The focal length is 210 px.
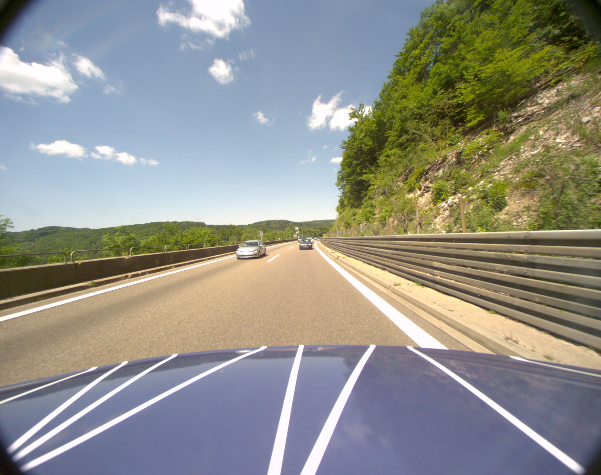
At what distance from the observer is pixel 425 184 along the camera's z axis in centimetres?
1515

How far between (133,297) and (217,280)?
9.23ft

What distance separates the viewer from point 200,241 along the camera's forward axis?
2511 centimetres

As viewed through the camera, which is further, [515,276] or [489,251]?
[489,251]

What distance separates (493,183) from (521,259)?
17.5 feet

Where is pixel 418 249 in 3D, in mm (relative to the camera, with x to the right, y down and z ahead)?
(3069, 266, 5552)

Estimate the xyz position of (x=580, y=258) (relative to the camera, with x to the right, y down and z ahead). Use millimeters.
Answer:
(3189, 214, 2411)

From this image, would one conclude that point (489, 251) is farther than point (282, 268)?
No

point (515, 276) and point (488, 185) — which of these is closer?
point (515, 276)

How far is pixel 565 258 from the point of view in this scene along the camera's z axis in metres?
2.54

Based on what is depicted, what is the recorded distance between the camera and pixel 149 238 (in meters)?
18.5

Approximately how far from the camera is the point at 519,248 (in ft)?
9.87

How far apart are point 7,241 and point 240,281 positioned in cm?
998

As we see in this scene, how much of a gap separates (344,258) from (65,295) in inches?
515

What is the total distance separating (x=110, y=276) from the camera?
8606 mm

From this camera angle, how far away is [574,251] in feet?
7.90

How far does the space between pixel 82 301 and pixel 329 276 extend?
312 inches

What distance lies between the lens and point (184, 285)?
789cm

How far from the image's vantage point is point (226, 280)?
856cm

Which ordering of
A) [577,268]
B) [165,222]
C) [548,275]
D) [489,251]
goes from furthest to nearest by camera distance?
[165,222]
[489,251]
[548,275]
[577,268]

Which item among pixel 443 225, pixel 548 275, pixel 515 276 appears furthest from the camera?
pixel 443 225

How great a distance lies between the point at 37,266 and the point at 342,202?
197 ft

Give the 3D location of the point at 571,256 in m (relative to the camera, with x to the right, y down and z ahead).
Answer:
(3.21, 0.20, 2.50)
